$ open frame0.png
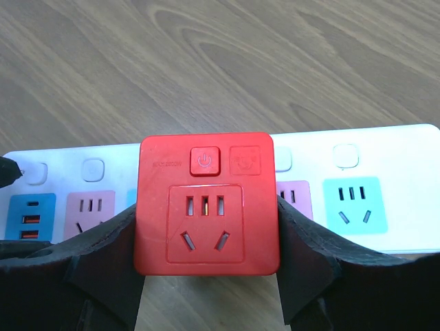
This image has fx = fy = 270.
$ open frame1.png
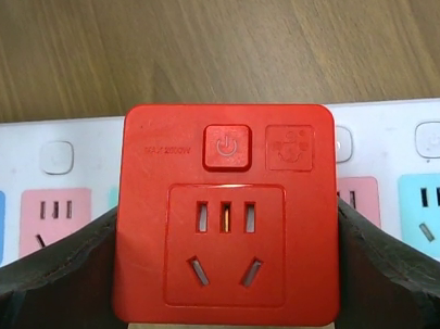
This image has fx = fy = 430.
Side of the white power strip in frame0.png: right.
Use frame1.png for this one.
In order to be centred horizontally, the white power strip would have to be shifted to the right.
